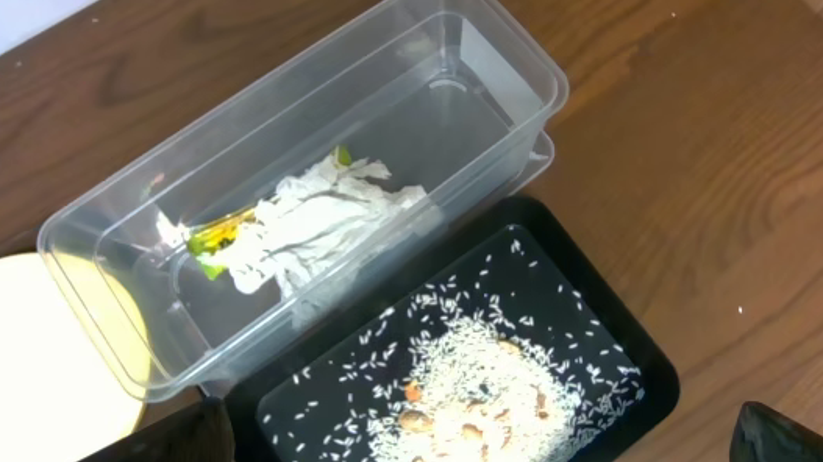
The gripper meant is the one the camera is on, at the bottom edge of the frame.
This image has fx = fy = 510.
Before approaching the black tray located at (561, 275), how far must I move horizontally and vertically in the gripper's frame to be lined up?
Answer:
It's 6.6 centimetres right and 10.6 centimetres down.
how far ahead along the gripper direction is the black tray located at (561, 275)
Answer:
28.9 centimetres.
